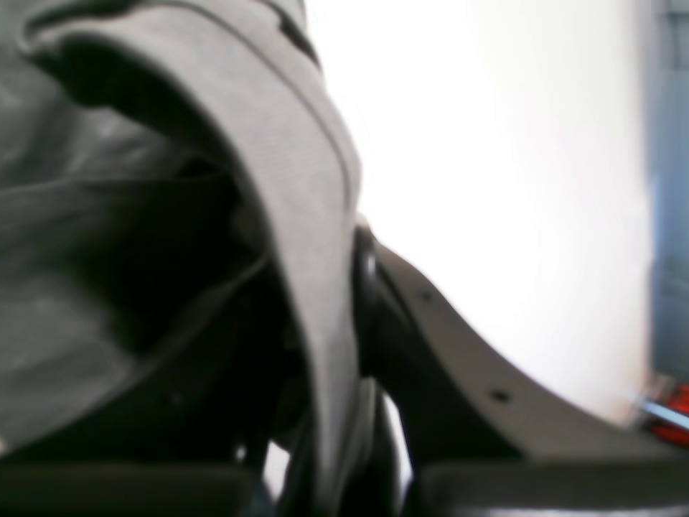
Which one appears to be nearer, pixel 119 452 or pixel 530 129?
pixel 119 452

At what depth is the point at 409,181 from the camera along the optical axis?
1.110ft

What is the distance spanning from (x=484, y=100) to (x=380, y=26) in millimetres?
146

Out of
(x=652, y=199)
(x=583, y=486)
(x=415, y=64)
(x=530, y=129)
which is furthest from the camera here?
(x=652, y=199)

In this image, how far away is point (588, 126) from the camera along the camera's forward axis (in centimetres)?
51.9

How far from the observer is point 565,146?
1.644 ft

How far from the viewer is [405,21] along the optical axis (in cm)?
27.6

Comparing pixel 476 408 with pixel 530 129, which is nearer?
pixel 476 408

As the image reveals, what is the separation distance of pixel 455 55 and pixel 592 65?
261mm

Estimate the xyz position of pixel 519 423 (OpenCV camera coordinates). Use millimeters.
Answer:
(22, 21, 51)

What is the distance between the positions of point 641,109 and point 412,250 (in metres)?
0.513

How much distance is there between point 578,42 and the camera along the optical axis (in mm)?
434

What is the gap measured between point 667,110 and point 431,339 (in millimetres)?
825

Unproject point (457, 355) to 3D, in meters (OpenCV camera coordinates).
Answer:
(0.018, 0.015, 0.064)

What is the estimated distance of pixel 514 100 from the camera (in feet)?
1.298

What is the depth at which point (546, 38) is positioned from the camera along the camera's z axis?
39.2 centimetres

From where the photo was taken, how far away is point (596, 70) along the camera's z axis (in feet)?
1.574

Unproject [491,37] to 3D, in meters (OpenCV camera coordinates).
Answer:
(0.126, -0.189, 0.340)

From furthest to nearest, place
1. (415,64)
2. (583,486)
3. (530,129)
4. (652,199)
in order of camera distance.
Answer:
1. (652,199)
2. (530,129)
3. (415,64)
4. (583,486)

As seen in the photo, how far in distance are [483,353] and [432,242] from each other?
13.08 inches

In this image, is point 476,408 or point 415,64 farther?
point 415,64

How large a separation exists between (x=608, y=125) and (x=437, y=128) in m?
0.376

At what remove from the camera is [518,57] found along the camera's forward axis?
0.373m
